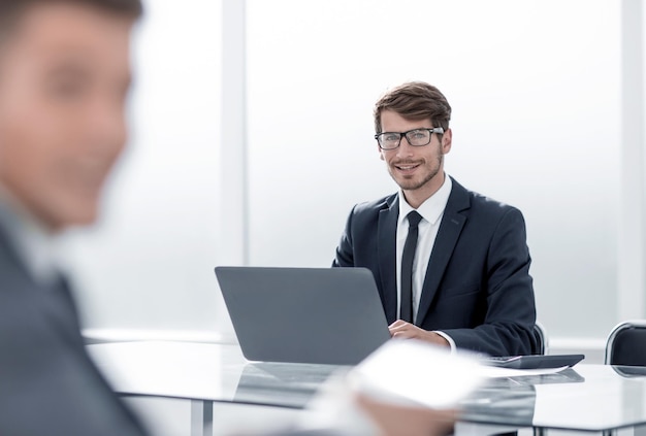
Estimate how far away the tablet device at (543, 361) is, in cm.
239.1
